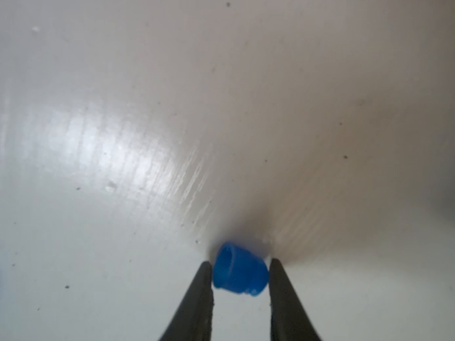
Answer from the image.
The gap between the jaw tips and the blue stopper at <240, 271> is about 1.2 cm.
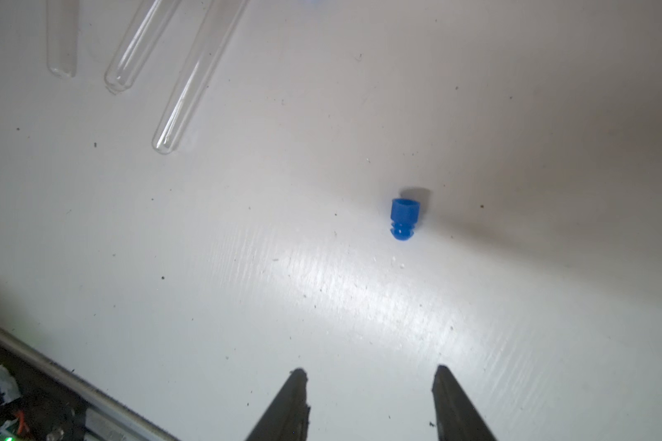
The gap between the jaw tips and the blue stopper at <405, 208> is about 8.8 cm.
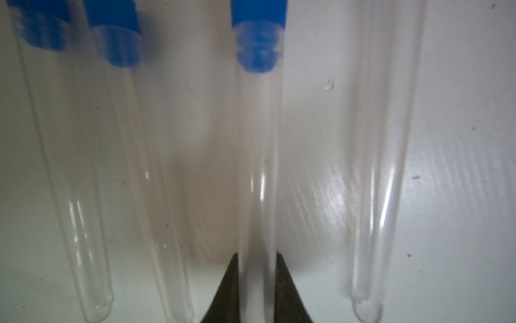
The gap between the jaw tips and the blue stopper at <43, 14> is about 13.4 cm.
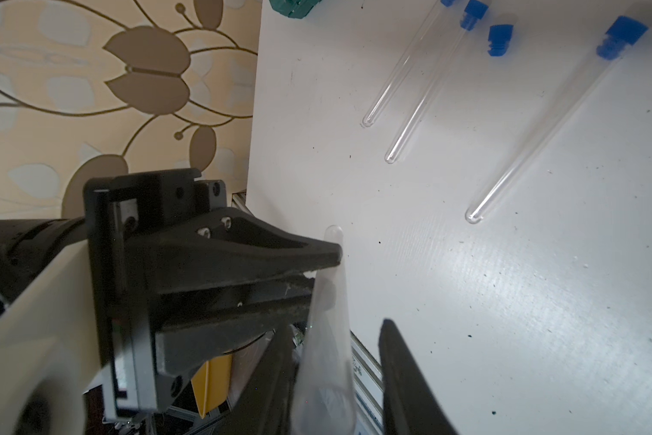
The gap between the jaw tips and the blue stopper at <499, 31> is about 24.1 cm.
